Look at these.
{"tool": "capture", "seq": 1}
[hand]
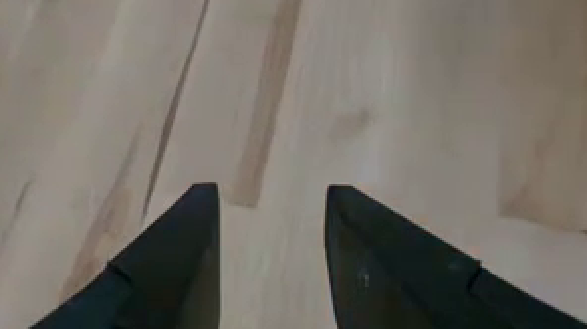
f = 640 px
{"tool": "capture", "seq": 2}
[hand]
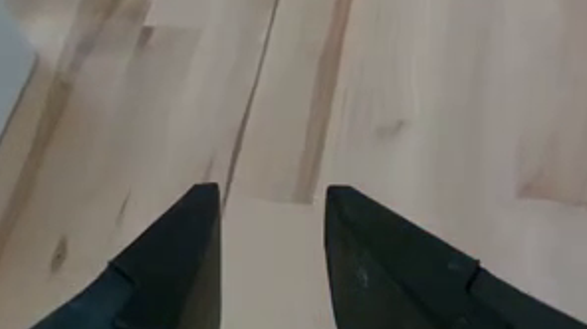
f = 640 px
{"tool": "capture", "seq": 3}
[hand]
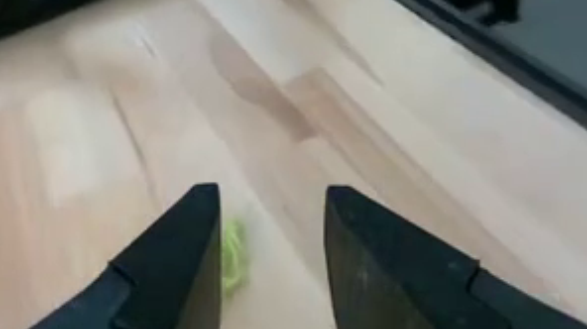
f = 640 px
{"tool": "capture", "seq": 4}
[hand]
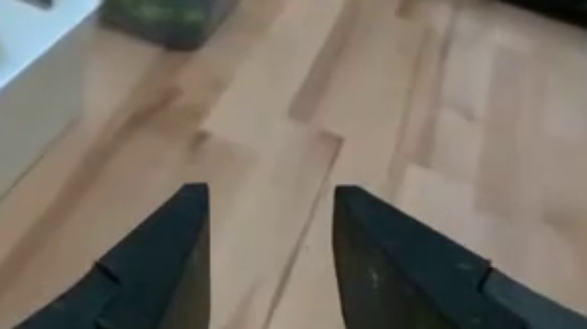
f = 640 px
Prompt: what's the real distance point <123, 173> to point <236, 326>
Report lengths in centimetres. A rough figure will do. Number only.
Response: 11

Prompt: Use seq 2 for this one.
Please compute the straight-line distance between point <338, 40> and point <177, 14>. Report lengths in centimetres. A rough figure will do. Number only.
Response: 11

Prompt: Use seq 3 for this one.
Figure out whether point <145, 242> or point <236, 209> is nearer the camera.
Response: point <145, 242>

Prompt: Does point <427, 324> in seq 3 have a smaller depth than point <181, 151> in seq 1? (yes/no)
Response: Yes.

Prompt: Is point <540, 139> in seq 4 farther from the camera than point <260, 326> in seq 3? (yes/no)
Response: Yes.

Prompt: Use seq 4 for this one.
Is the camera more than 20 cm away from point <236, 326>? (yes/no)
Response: Yes.

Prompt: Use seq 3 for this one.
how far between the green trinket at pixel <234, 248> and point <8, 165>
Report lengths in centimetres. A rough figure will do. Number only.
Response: 15

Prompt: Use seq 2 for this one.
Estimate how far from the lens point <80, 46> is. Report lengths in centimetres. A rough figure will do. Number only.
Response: 40

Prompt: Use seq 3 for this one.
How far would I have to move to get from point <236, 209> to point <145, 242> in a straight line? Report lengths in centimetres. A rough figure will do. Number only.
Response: 21

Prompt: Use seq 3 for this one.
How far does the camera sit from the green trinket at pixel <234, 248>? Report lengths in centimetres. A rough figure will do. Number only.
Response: 27

